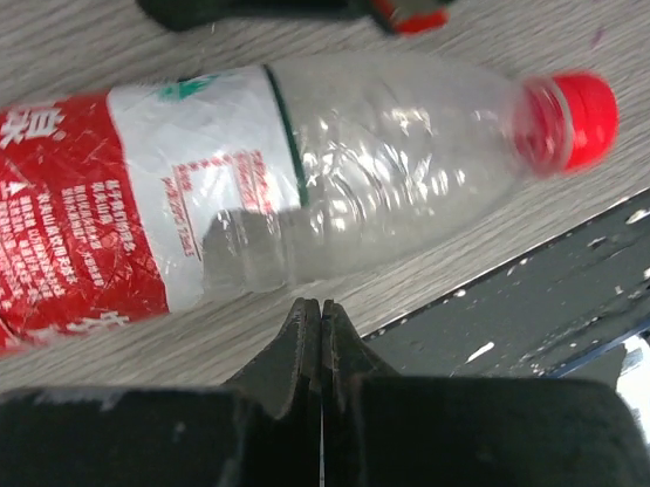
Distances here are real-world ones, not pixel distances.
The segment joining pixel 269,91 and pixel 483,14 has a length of 4.2 in.
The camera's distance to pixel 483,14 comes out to 6.7 in.
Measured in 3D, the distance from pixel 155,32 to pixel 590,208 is 7.2 in.
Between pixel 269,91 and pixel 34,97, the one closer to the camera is pixel 269,91.
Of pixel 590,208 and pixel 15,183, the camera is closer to pixel 15,183.
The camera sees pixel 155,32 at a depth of 5.8 in.
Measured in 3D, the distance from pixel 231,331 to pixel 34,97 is 3.9 in.
